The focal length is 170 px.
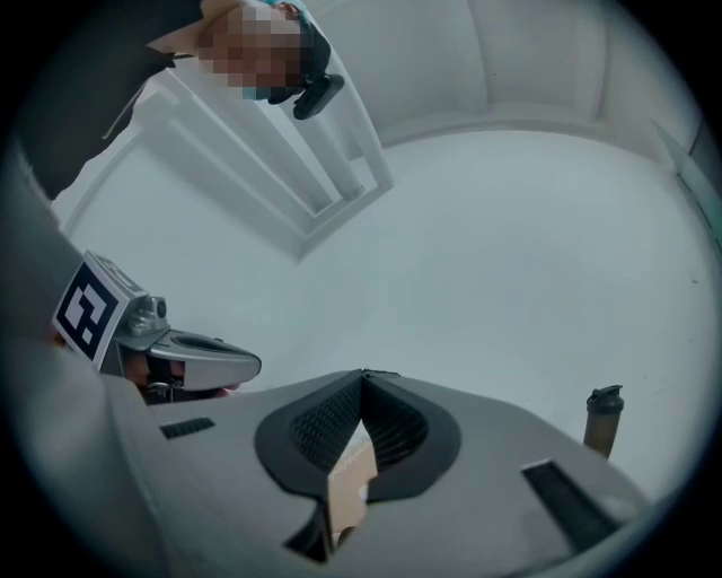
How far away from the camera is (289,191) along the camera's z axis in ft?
2.928

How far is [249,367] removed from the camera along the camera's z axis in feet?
0.450

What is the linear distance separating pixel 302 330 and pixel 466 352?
662 mm

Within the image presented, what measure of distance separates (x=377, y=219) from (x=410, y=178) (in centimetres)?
32.6

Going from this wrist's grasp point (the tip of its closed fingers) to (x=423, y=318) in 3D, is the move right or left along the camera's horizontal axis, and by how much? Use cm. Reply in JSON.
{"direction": "right", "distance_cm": 21.4}

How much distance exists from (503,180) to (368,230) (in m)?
0.717

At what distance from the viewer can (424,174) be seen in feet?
2.632

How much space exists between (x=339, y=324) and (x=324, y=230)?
57.4cm

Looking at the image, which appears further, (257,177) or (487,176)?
(257,177)

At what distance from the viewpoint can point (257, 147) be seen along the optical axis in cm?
66.5

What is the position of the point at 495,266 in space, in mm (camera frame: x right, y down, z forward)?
(462, -71, 500)

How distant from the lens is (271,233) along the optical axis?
80.2 cm

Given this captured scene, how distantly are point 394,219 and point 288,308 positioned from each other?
696mm

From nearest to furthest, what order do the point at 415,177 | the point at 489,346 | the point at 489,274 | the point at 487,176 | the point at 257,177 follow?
the point at 489,346, the point at 489,274, the point at 487,176, the point at 257,177, the point at 415,177

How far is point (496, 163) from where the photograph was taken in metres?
0.634

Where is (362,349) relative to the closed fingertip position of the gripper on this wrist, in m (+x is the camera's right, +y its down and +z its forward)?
(0.009, 0.173, 0.494)

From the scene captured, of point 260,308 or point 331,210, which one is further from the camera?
point 331,210

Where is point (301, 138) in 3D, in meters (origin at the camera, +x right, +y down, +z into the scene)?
(-0.312, -0.773, 0.689)

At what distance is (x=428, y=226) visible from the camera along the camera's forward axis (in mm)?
675

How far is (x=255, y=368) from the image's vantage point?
14.3 cm

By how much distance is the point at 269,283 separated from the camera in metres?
0.783

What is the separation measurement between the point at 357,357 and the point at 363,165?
4.108 ft

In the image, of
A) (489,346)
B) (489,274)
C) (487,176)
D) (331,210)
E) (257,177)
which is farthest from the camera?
(331,210)

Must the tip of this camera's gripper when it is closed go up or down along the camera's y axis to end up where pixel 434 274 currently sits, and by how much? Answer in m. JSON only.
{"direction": "up", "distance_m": 0.098}

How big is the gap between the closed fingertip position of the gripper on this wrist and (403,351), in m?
0.482

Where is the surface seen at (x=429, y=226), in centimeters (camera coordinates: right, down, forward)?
(28.4, -25.9, 67.2)
